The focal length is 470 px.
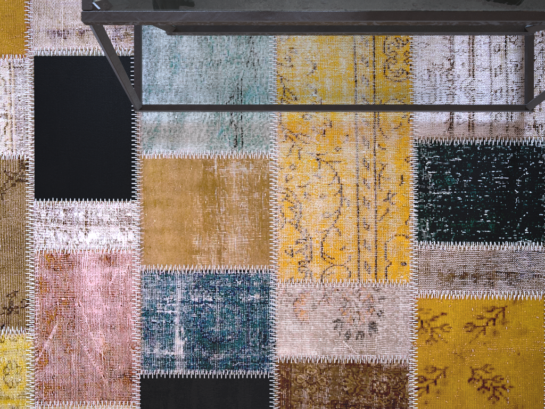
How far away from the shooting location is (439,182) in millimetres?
1019

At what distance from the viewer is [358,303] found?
1.02 meters

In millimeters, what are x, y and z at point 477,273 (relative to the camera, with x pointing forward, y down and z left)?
(1020, 143, -442)

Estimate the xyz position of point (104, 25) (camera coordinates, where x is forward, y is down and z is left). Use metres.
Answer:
(1.02, -0.39, 0.36)

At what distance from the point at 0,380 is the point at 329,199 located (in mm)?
811

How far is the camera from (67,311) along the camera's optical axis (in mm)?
1021

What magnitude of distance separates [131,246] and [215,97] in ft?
1.21

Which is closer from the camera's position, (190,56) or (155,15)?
(155,15)

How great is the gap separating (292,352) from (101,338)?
42 cm

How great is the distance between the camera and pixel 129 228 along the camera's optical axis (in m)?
1.02

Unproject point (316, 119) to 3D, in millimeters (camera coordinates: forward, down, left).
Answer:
(1018, -190, -95)

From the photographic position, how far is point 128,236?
1.02m

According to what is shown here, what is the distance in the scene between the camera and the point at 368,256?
102 centimetres

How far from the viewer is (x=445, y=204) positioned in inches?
40.1

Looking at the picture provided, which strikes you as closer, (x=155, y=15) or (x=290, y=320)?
(x=155, y=15)

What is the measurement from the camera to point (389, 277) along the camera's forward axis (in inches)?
40.2

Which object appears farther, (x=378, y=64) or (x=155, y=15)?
(x=378, y=64)

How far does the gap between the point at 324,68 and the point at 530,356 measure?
766 mm

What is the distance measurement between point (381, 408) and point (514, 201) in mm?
533

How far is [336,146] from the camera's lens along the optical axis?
1.02 meters

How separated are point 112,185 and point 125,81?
0.27 metres
